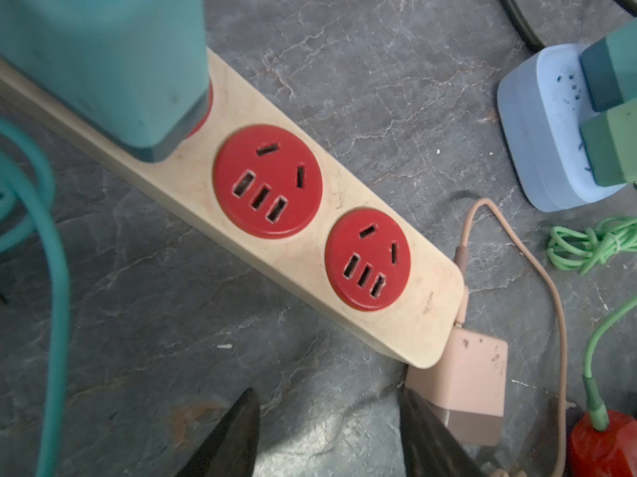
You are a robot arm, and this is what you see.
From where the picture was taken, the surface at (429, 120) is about 0.164 m away.
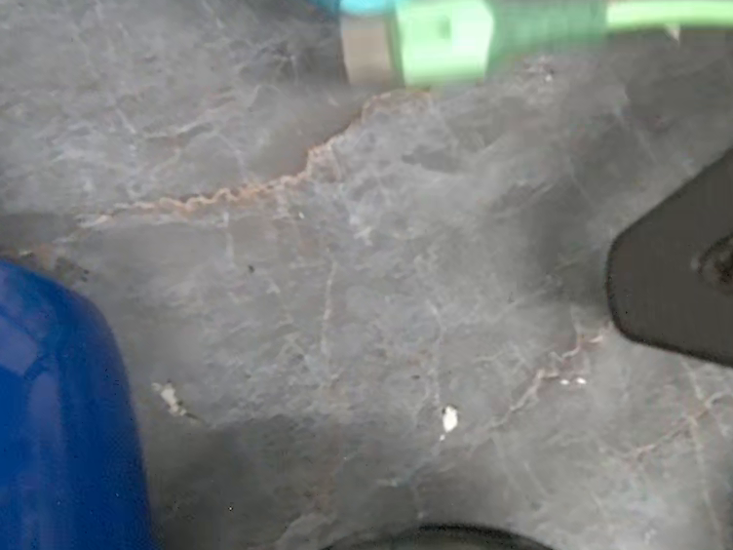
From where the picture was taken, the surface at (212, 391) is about 0.119 m away.
